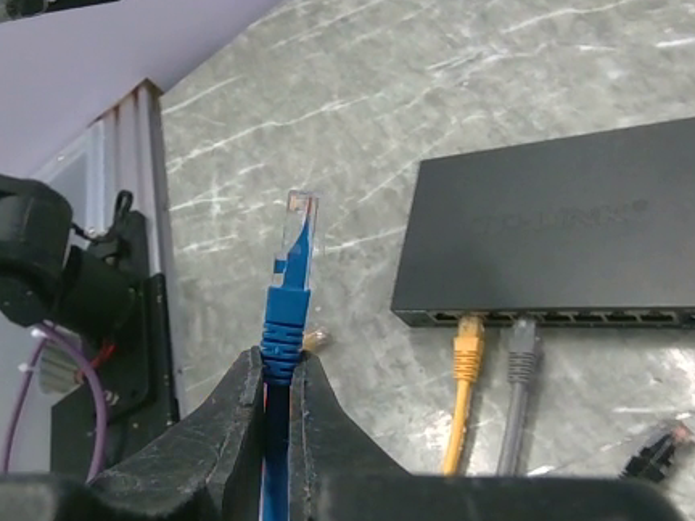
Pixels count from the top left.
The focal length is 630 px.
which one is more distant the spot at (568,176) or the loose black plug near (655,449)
the spot at (568,176)
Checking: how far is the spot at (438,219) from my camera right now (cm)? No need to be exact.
36 cm
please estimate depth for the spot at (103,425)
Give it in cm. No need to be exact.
45 cm
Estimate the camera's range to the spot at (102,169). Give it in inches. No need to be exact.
26 in
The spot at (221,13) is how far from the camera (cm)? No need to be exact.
65 cm
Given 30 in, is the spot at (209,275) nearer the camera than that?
yes
